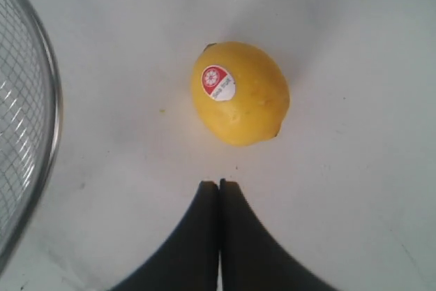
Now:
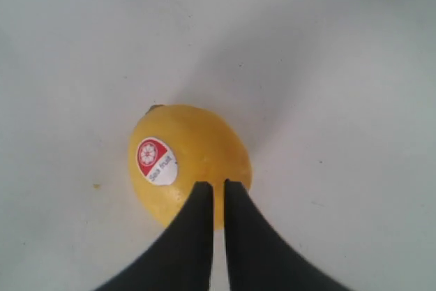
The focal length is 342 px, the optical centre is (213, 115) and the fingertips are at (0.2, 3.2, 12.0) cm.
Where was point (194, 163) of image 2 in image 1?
[248, 84]
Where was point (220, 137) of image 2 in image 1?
[267, 66]
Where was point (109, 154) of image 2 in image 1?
[171, 86]
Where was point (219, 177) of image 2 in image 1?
[266, 96]
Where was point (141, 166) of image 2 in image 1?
[206, 87]
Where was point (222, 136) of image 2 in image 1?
[269, 65]
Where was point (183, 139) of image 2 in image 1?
[239, 65]
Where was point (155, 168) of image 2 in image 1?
[218, 88]
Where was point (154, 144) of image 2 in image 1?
[216, 69]
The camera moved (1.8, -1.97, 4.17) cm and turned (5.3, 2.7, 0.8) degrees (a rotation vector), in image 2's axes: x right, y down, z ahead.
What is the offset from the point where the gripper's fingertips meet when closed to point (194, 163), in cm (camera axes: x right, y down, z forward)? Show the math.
Match in image 1: (248, 84)
Lens distortion: small
Without the rotation = (248, 84) rotated by (-5.3, -2.7, -0.8) degrees = (231, 115)
Parallax in y = 115 − 163 = -48 px
Pixels from centre = 115 − 115 = 0 px
Depth = (focal length × move down − pixels from centre × move ahead) / parallax = (342 × (-1.97) − 0 × 4.17) / (-48) = (-673.74 − 0) / (-48) = -673.74 / (-48) = 14.0 cm
Right of the camera = (x − centre x) × depth / focal length = (194 − 213) × 14.0 / 342 = -0.8 cm
Down from the camera = (y − centre y) × depth / focal length = (163 − 115) × 14.0 / 342 = 2.0 cm
Offset = (right, down, depth) − fingertips = (-0.8, 2.0, 14.0) − (0.2, 3.2, 12.0) = (-1.0, -1.2, 2.0) cm
Would the fingertips close on that exact spot? no
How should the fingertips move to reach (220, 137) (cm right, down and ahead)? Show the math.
Match in image 1: (267, 66)
Lens distortion: small
Without the rotation = (267, 66) rotated by (-5.3, -2.7, -0.8) degrees = (250, 98)
Parallax in y = 98 − 137 = -39 px
Pixels from centre = 98 − 115 = -17 px
Depth = (focal length × move down − pixels from centre × move ahead) / parallax = (342 × (-1.97) − (-17) × 4.17) / (-39) = (-673.74 − (-70.89)) / (-39) = -602.85 / (-39) = 15.5 cm
Right of the camera = (x − centre x) × depth / focal length = (220 − 213) × 15.5 / 342 = 0.3 cm
Down from the camera = (y − centre y) × depth / focal length = (137 − 115) × 15.5 / 342 = 1.0 cm
Offset = (right, down, depth) − fingertips = (0.3, 1.0, 15.5) − (0.2, 3.2, 12.0) = (0.1, -2.2, 3.5) cm
Would the fingertips close on that exact spot? no
